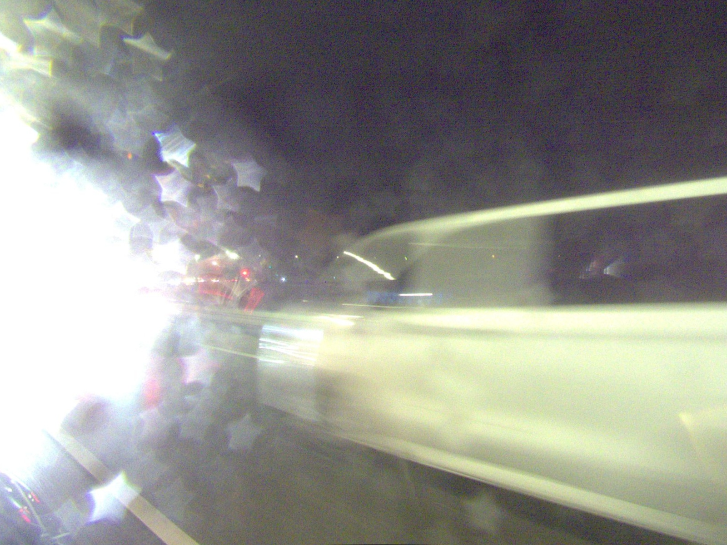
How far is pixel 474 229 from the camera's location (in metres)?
2.91

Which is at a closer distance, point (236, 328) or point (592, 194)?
point (592, 194)

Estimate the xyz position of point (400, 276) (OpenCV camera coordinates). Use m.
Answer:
(0.27, 0.02, 3.25)

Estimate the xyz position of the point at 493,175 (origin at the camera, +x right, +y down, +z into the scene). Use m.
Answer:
(0.78, -0.56, 2.67)

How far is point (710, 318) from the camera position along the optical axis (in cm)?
196

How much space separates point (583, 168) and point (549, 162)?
0.20 m

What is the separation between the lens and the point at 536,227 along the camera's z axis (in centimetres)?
263

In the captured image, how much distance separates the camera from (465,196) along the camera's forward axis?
2.68 m

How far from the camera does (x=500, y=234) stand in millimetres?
2774

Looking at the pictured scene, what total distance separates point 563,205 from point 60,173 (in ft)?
9.66

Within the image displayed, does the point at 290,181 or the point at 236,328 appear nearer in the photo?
the point at 290,181

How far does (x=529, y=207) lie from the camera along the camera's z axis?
2.72 m

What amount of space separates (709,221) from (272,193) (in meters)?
2.19

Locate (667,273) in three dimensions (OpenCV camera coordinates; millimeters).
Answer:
(1404, 4, 2034)

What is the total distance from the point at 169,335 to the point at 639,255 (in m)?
10.2

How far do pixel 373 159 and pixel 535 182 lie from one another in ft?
3.15

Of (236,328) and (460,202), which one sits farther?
(236,328)

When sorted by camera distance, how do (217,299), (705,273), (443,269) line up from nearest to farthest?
(705,273)
(443,269)
(217,299)

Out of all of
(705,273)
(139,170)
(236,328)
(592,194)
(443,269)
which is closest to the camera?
(705,273)

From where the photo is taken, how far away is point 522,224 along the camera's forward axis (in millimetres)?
2699

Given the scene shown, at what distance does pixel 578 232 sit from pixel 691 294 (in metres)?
0.92

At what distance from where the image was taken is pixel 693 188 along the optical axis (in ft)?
6.98

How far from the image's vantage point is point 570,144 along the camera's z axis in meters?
2.41
